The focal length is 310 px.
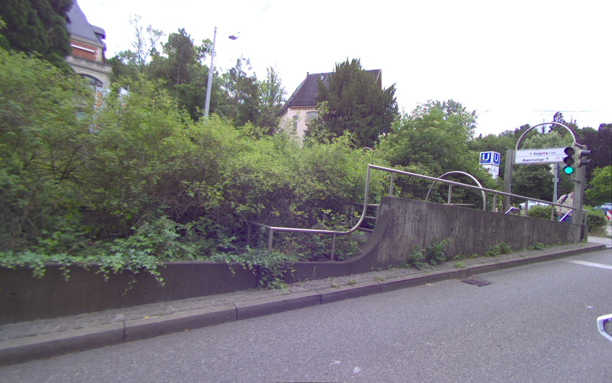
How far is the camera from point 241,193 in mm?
5643

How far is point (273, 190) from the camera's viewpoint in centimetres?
654

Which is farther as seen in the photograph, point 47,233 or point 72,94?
point 72,94

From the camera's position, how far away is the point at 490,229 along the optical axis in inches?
291

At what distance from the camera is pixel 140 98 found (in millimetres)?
5335

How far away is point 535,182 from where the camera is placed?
2326 inches

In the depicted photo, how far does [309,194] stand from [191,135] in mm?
2261

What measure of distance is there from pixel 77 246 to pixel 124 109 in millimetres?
2062

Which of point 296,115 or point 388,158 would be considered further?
point 388,158

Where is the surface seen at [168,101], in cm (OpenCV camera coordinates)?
(-239, -151, 535)

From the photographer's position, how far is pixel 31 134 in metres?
3.77

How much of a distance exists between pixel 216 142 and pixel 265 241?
6.24ft

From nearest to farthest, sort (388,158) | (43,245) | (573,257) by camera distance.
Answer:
(43,245), (573,257), (388,158)

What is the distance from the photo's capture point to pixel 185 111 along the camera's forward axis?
19.5ft

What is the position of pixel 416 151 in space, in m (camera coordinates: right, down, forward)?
(3.80, -1.44, 10.98)

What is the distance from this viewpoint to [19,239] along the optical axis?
12.0 ft

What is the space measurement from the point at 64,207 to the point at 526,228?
33.6ft

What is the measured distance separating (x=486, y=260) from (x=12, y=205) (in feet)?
25.8

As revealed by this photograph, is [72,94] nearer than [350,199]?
Yes

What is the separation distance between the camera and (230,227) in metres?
5.43

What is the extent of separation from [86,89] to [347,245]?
4.82 metres

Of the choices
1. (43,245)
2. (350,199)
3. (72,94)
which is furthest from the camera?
(350,199)

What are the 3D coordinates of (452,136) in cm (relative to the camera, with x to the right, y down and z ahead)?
(514, -196, 1117)
